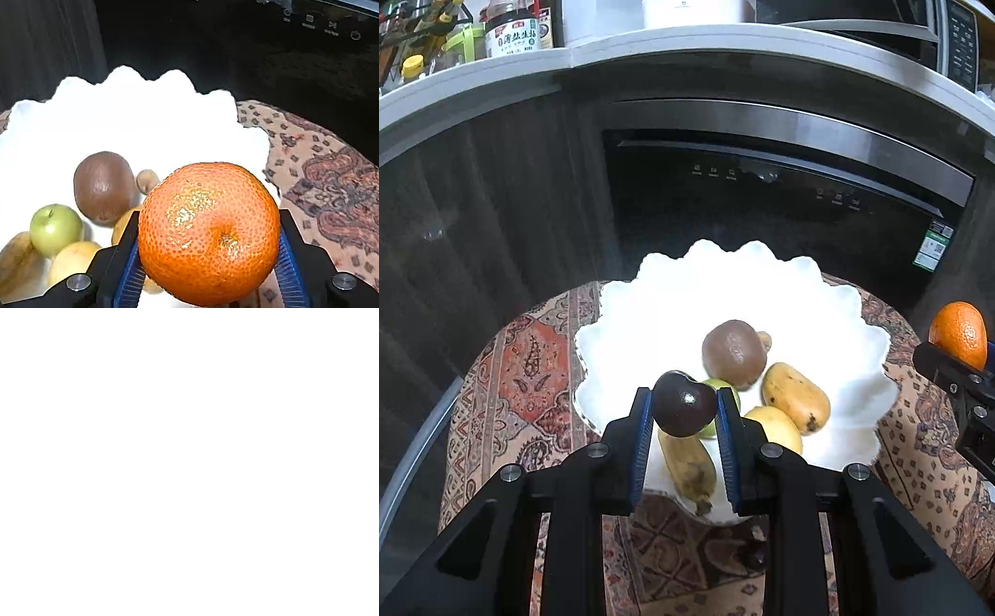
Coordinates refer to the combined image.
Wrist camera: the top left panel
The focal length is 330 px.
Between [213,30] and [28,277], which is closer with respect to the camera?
[28,277]

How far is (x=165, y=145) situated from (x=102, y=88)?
0.318 ft

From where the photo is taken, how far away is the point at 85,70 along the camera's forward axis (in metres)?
0.658

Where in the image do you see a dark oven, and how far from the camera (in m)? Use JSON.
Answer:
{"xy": [286, 19], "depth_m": 0.354}

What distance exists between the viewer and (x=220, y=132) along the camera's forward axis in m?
0.307

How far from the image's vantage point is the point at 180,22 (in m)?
0.457

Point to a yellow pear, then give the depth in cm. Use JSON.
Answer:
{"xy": [74, 261], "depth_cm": 21.5}

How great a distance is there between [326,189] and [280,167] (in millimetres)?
53

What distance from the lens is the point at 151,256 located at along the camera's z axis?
9.2cm

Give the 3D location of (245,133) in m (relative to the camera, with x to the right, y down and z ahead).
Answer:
(0.048, -0.018, 0.286)

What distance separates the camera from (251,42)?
409mm

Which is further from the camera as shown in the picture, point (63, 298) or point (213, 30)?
point (213, 30)

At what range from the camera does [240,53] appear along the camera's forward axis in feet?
1.414

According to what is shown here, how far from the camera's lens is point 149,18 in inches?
19.20

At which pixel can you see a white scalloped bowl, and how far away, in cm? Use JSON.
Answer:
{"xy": [32, 127], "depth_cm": 32.9}

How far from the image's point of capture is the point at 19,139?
318 millimetres

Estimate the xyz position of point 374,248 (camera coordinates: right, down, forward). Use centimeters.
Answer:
(16.3, 8.7, 25.6)

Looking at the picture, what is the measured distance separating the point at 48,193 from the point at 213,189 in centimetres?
26.7

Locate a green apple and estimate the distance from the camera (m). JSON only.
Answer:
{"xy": [55, 229], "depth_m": 0.246}

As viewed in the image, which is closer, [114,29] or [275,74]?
[275,74]

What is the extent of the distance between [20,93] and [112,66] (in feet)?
0.627
